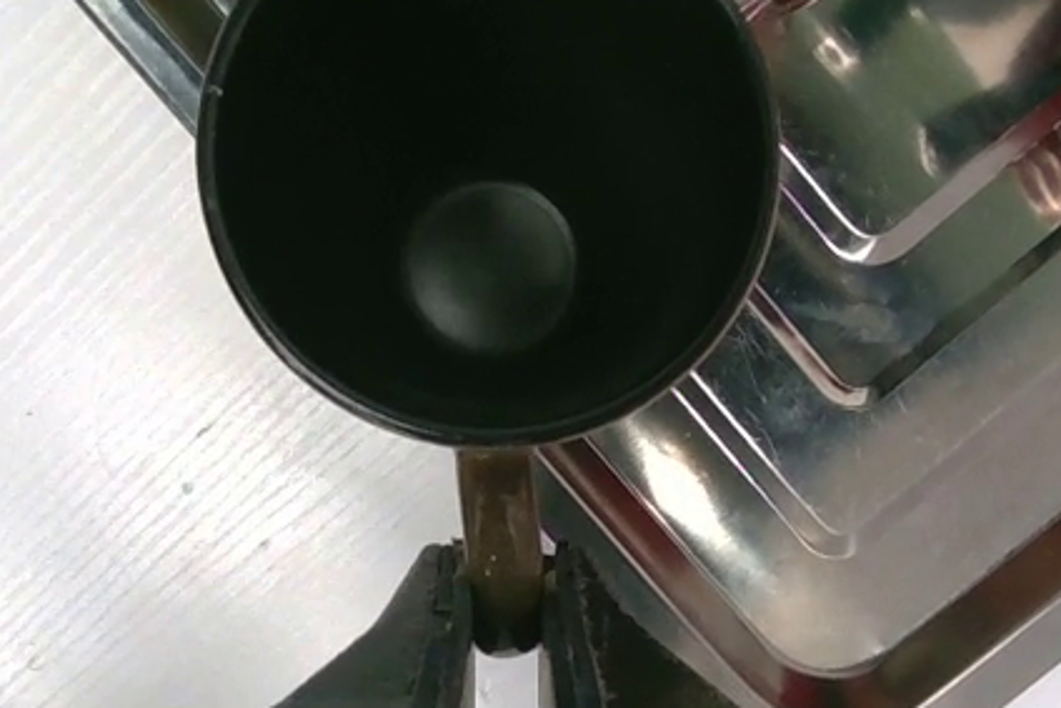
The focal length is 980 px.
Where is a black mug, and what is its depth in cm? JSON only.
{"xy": [486, 138], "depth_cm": 14.9}
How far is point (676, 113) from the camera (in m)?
0.13
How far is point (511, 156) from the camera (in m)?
0.15
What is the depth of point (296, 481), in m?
0.21
